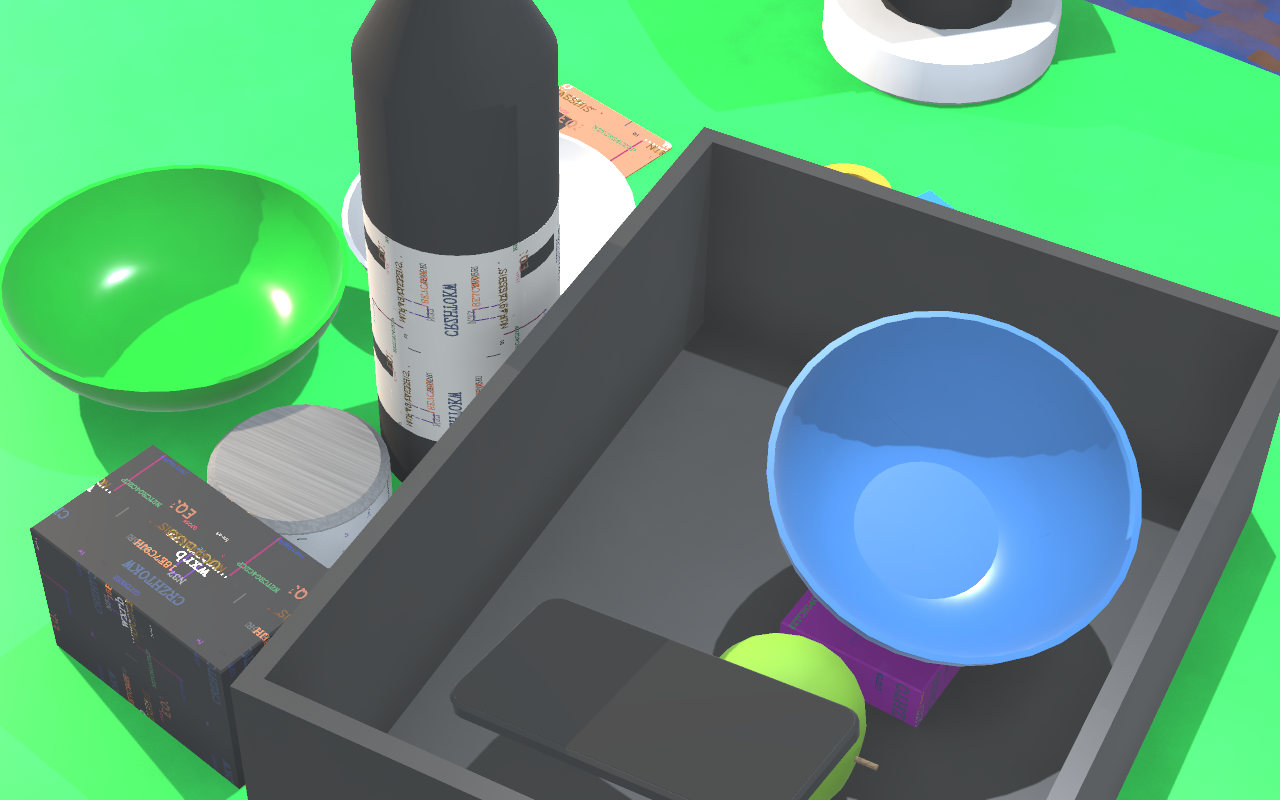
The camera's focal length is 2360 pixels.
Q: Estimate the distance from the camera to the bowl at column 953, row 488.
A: 1069 mm
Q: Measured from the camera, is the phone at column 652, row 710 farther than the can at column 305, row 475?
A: no
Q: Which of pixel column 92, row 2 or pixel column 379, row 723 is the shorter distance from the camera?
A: pixel column 379, row 723
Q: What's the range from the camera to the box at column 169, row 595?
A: 979 mm
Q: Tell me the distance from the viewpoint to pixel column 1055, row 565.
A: 1043 mm
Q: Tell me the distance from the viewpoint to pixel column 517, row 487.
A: 1063 mm
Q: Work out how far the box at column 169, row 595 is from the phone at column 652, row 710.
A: 210 mm
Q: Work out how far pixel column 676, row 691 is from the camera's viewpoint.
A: 941 mm
